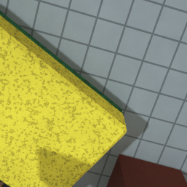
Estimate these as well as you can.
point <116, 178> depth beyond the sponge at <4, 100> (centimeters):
3.1
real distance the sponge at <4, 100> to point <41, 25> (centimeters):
4.4
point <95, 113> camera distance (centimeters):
16.3
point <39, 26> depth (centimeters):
17.2
